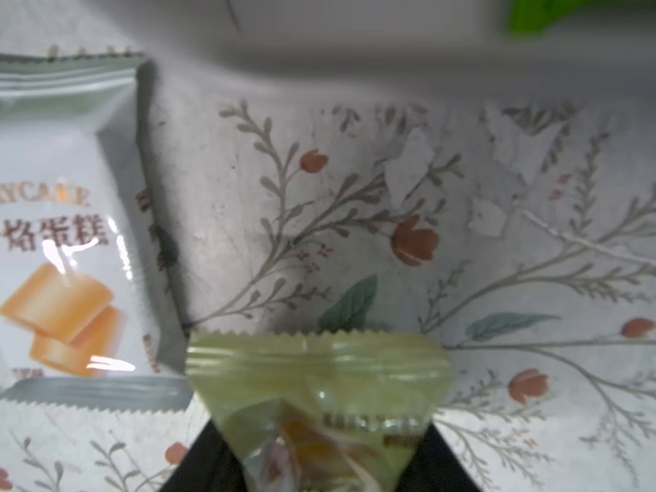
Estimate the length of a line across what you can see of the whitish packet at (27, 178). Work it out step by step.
Real size ≈ 7.4 cm
Endpoints: (10, 62), (56, 374)
Size in the image = √((56 - 10)² + (374 - 62)²) = 315 px
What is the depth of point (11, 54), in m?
0.077
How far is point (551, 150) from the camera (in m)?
0.077
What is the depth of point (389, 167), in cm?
8.0
